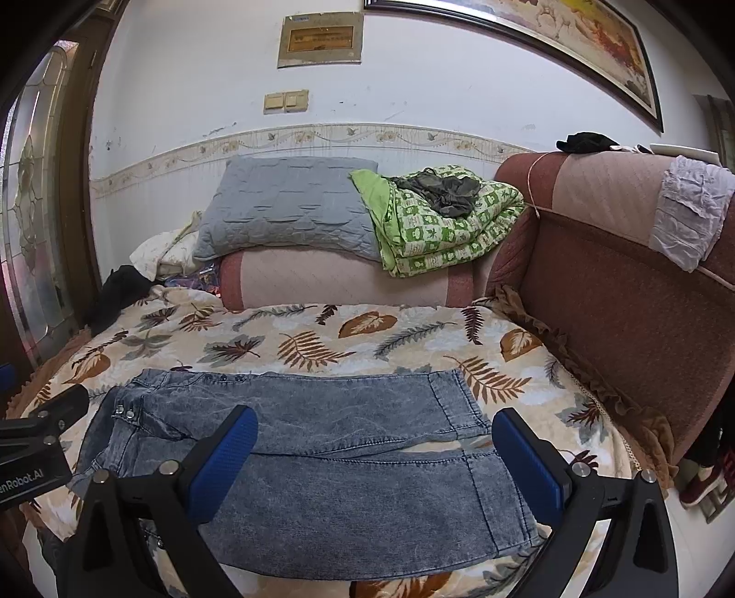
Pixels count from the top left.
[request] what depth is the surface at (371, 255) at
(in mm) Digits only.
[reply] 777
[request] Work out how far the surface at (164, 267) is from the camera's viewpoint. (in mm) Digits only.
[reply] 740
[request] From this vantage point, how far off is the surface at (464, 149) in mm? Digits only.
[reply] 910
